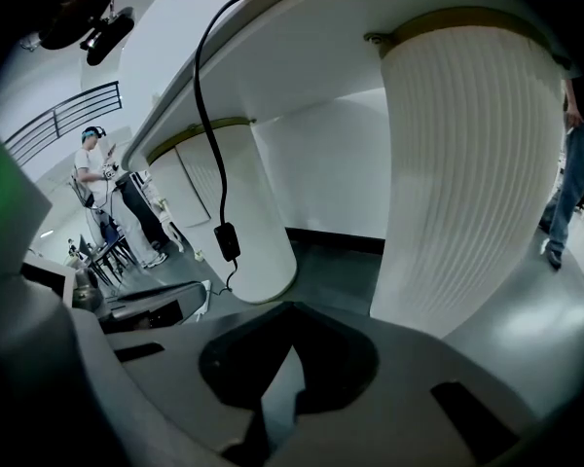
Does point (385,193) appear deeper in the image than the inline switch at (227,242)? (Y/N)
Y
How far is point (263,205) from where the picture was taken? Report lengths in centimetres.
about 50.3cm
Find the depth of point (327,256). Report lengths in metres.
about 0.805m
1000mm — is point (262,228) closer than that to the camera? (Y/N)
Y
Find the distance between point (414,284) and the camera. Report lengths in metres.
about 0.220m
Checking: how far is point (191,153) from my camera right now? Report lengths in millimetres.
about 307mm
